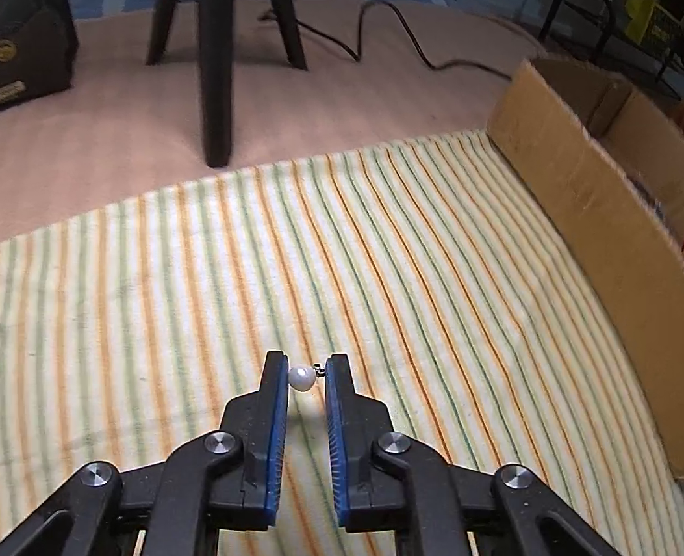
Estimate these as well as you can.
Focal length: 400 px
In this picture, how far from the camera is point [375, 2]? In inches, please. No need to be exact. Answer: It's 14 inches away.
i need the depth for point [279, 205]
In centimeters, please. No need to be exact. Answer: The camera is 18 centimeters from point [279, 205].
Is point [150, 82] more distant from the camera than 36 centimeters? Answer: no
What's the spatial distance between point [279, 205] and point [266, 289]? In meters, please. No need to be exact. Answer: Just about 0.05 meters.
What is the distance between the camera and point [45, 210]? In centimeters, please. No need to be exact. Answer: Point [45, 210] sits about 16 centimeters away.
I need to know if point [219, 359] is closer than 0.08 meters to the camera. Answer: no
